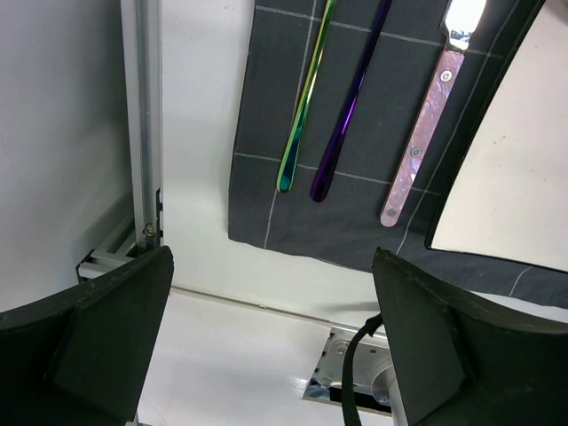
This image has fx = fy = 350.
4 cm forward along the gripper axis — would that still leave it short of the purple handle @ (324, 177)?
Yes.

Camera distance of the dark placemat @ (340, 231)? No need to be exact.
26 cm.

How far is the pink-handled knife in front of your fingers, counting only the direction they point? No need to be exact.
11 cm.

gripper axis vs the dark placemat: inside 4 cm?
No.

Camera view: the pink-handled knife left or right of the gripper?
Right.

